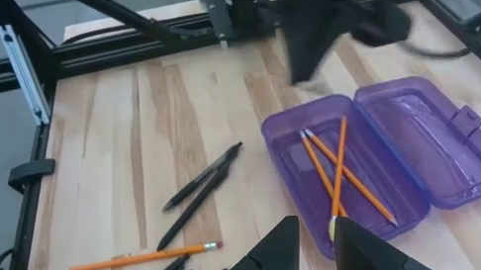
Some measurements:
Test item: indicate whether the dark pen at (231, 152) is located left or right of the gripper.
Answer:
left
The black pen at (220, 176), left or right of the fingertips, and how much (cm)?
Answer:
left by 10.0
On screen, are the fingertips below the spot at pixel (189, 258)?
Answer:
no
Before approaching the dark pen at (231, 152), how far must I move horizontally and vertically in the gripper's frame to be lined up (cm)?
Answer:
left by 8.9; down by 7.9
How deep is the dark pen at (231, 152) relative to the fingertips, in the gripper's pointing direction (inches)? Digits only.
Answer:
13.6
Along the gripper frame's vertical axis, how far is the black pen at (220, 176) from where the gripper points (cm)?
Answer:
down by 10.2
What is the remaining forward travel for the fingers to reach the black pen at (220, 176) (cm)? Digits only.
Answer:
31.0
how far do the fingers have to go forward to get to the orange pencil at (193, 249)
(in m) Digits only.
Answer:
0.227
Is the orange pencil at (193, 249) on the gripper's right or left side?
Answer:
left
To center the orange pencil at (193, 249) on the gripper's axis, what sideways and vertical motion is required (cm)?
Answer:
left by 12.0; down by 16.3
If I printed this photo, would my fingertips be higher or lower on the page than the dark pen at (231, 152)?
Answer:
lower
